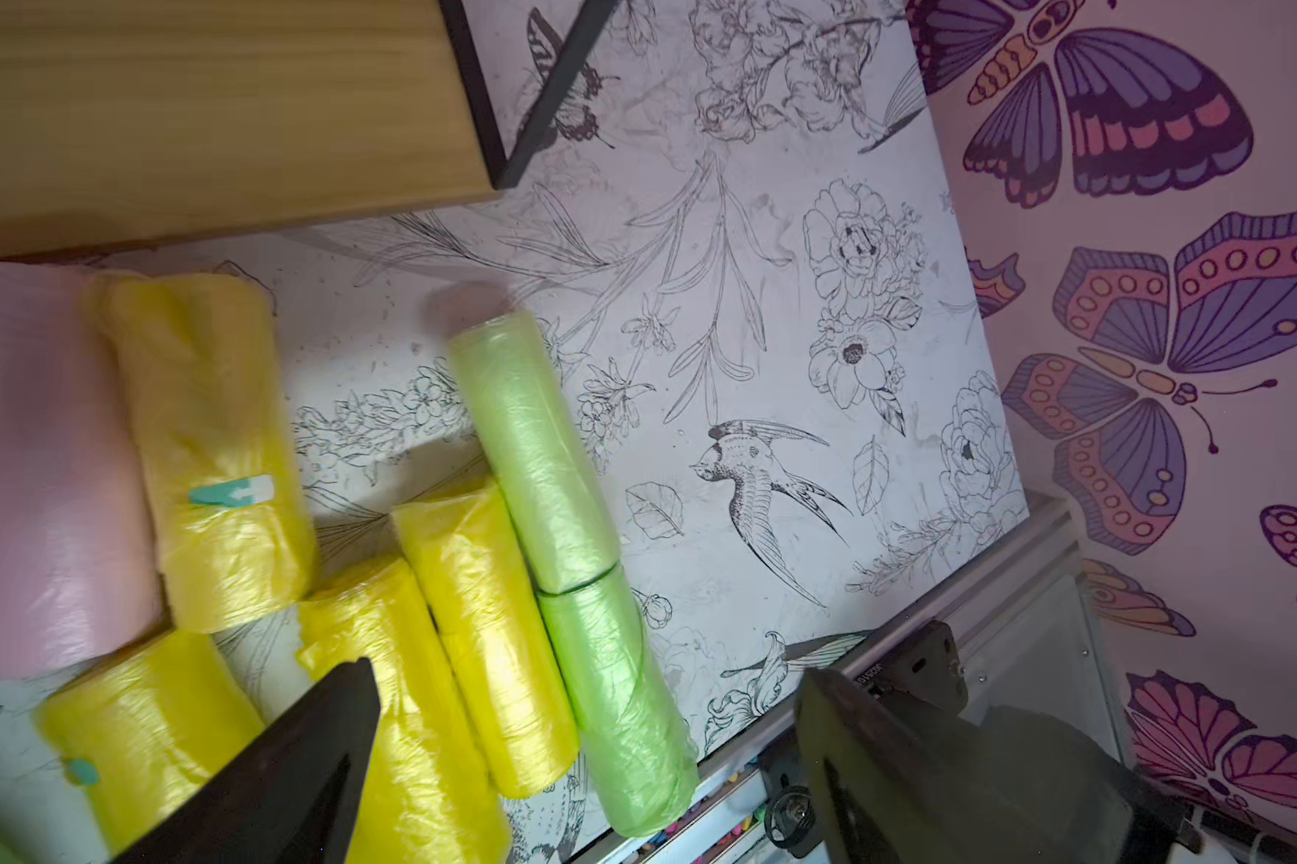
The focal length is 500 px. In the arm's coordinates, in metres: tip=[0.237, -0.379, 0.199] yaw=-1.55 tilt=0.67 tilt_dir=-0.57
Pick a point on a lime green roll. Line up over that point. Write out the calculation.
Lime green roll: pixel (507, 382)
Spot straight below the gripper: (461, 553)
Gap right in the image ≈ 0.022 m
Gap up in the image ≈ 0.077 m
Image right, in the arm's axes = (cos(yaw), sin(yaw)) = (cos(-1.55), sin(-1.55)) = (0.021, -1.000)
Image up, in the arm's axes = (-sin(yaw), cos(yaw)) = (1.000, 0.021)
Move = gap right × image right + gap up × image up = 0.022 × (0.021, -1.000) + 0.077 × (1.000, 0.021) = (0.077, -0.020) m
Goal = tip + move = (0.237, -0.379) + (0.077, -0.020) = (0.314, -0.399) m
Length of the move = √(0.077² + (-0.020)²) = 0.080 m
Lined up already (within 0.02 m)? 0.080 ≥ 0.02, so no
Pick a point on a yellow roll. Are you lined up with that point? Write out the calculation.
Yellow roll: pixel (459, 534)
Spot straight below the gripper: (461, 553)
Gap right in the image ≈ -0.002 m
Gap up in the image ≈ 0.009 m
Image right, in the arm's axes = (cos(yaw), sin(yaw)) = (cos(-1.55), sin(-1.55)) = (0.021, -1.000)
Image up, in the arm's axes = (-sin(yaw), cos(yaw)) = (1.000, 0.021)
Move = gap right × image right + gap up × image up = -0.002 × (0.021, -1.000) + 0.009 × (1.000, 0.021) = (0.009, 0.002) m
Goal = tip + move = (0.237, -0.379) + (0.009, 0.002) = (0.246, -0.377) m
Length of the move = √(0.009² + 0.002²) = 0.009 m
Lined up (within 0.02 m)? 0.009 < 0.02, so yes
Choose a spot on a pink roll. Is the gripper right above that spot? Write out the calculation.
Pink roll: pixel (20, 368)
Spot straight below the gripper: (461, 553)
Gap right in the image ≈ -0.156 m
Gap up in the image ≈ 0.073 m
Image right, in the arm's axes = (cos(yaw), sin(yaw)) = (cos(-1.55), sin(-1.55)) = (0.021, -1.000)
Image up, in the arm's axes = (-sin(yaw), cos(yaw)) = (1.000, 0.021)
Move = gap right × image right + gap up × image up = -0.156 × (0.021, -1.000) + 0.073 × (1.000, 0.021) = (0.070, 0.158) m
Goal = tip + move = (0.237, -0.379) + (0.070, 0.158) = (0.307, -0.221) m
Length of the move = √(0.070² + 0.158²) = 0.173 m
Lined up (within 0.02 m)? 0.173 ≥ 0.02, so no
